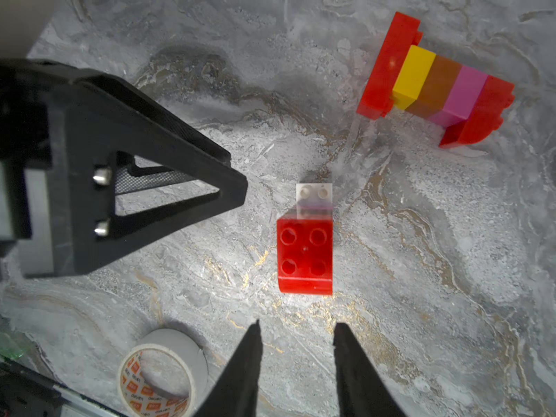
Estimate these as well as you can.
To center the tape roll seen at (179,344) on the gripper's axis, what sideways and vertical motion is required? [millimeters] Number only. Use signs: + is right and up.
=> -128, -142
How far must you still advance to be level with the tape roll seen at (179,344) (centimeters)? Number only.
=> 9
